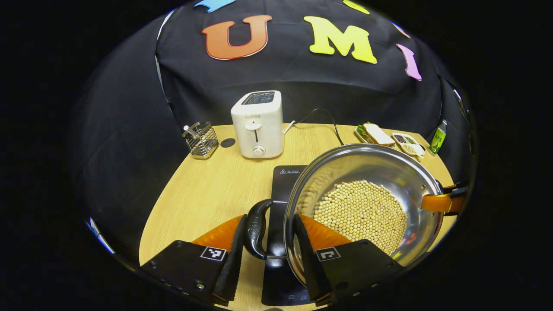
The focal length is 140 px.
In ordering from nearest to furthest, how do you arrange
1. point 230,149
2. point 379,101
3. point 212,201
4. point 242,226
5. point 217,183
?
point 242,226 < point 212,201 < point 217,183 < point 230,149 < point 379,101

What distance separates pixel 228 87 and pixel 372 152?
1.874 feet

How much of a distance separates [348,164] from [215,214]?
0.900 ft

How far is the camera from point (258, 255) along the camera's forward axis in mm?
92

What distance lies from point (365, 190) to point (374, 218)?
6.3 cm

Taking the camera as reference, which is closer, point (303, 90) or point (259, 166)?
point (259, 166)

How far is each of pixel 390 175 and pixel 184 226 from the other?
1.416ft

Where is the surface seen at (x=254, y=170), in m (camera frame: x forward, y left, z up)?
(0.347, 0.053, -0.037)

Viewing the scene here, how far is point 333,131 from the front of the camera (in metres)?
0.494

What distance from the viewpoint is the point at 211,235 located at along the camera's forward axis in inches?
3.46

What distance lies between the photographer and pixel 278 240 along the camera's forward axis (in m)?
0.167

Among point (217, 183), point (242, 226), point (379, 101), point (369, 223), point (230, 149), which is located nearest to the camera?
point (242, 226)

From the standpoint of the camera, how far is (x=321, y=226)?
0.106m

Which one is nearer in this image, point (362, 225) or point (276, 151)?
point (362, 225)

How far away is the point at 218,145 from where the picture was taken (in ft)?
1.446

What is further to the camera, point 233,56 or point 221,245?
point 233,56

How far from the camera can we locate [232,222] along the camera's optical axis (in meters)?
0.118

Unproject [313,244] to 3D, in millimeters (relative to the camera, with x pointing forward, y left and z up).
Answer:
(77, -27, -71)

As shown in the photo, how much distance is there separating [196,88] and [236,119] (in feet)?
1.313

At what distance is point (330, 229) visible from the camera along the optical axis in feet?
0.321

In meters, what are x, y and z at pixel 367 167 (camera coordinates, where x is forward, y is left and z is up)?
(0.207, -0.166, -0.021)

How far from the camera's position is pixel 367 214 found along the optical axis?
0.164 metres

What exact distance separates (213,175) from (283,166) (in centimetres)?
18.7
